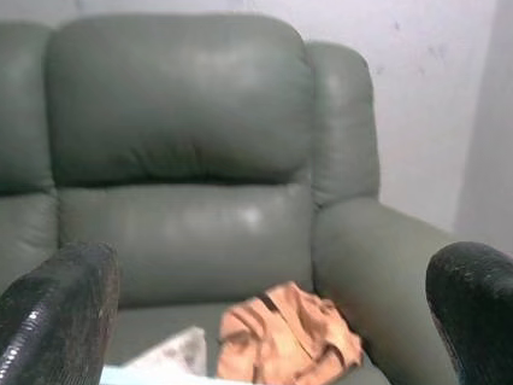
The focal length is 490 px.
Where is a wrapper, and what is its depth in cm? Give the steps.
Position in the image: (287, 338)
Edges: (221, 326), (363, 346)
Apparent size = sqrt((363 - 221)^2 + (346 - 326)^2) = 143 px
True size ≈ 24.1 cm
Distance from the camera = focal length * true size / apparent size = 490 * 24.1 / 143 = 82.6 cm
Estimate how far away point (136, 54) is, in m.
0.932
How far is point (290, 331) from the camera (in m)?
0.842
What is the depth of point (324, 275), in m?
0.939
